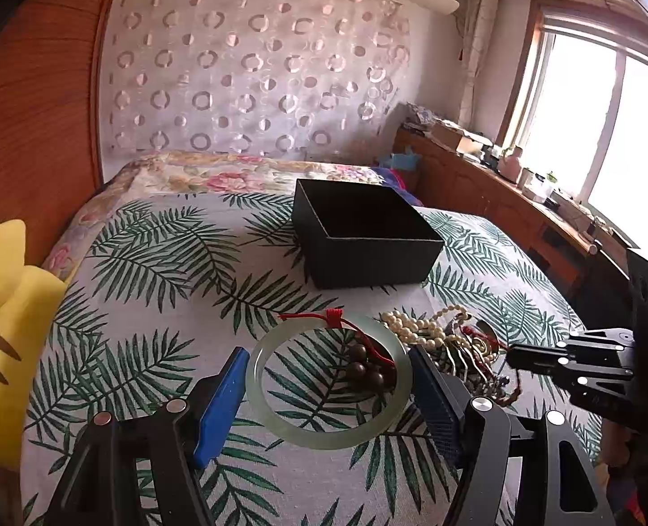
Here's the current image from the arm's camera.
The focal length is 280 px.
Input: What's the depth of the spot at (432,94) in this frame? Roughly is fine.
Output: Estimated at 78 inches.
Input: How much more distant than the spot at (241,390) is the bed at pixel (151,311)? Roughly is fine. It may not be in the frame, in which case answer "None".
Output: 4 inches.
